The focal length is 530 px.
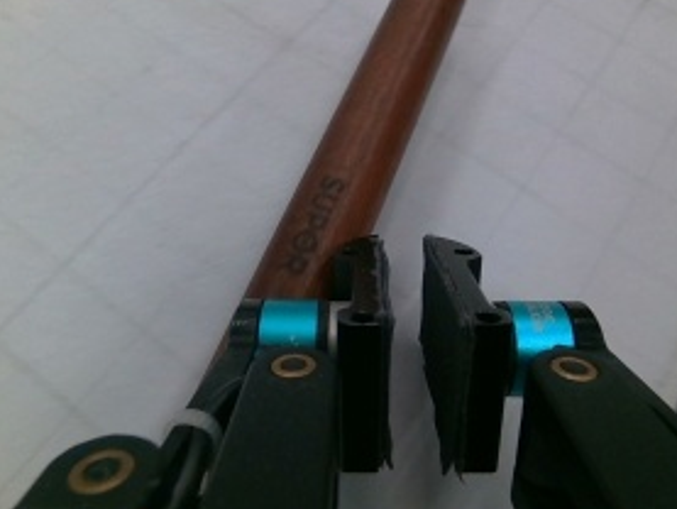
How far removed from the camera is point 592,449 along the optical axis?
0.178 feet

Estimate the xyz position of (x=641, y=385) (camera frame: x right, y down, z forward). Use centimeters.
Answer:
(3.9, 1.7, 6.6)

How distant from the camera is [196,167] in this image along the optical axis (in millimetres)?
129

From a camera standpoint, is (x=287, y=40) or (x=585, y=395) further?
(x=287, y=40)

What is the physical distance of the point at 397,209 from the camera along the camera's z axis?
12.6 centimetres

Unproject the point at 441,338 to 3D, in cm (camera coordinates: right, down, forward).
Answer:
(1.6, 1.3, 8.4)

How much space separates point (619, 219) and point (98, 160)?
12.7cm

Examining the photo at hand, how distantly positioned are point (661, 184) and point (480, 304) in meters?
0.086

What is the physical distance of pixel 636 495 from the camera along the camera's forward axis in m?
0.048

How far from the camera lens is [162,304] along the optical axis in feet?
0.380

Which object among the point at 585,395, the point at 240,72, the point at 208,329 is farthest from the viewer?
the point at 240,72

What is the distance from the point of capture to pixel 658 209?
128mm

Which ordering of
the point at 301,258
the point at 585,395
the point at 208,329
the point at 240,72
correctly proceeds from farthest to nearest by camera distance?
the point at 240,72 > the point at 208,329 > the point at 301,258 > the point at 585,395

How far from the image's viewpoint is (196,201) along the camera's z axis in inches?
4.93

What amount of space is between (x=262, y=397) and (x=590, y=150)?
11.1 centimetres

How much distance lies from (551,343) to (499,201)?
0.194 ft

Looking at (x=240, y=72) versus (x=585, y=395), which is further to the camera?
(x=240, y=72)

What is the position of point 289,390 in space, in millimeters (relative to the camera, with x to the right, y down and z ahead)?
(-6, 16, 63)

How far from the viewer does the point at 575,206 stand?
0.419 feet

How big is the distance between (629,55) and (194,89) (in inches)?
4.71

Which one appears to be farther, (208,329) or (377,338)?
(208,329)

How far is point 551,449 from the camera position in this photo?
0.203 ft

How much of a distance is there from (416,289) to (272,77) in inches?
2.82
